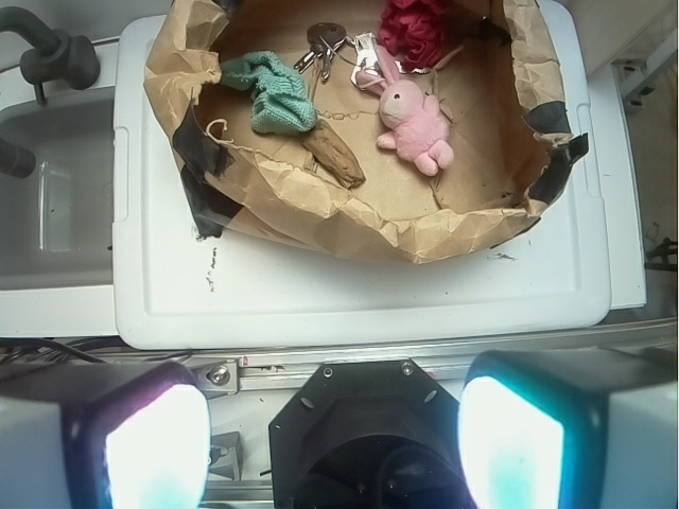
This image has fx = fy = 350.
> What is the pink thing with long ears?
A plush bunny
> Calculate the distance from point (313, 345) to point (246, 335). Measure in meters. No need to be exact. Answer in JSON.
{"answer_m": 0.05}
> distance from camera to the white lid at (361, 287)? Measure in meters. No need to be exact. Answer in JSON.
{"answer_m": 0.28}
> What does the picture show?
A robot gripper's view of a brown paper container of small objects on a white plastic surface next to a sink.
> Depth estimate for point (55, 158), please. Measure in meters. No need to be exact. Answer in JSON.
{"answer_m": 0.32}
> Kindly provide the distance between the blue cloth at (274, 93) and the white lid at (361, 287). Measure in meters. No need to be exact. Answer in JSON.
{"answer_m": 0.16}
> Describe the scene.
A crumpled brown paper container with black tape on its edges sits on a white plastic surface beside a grey sink, holding several small items such as a plush toy, keys and a knitted piece. At the bottom of the view are parts of the gripper, with two brightly glowing pads on either side of a black piece.
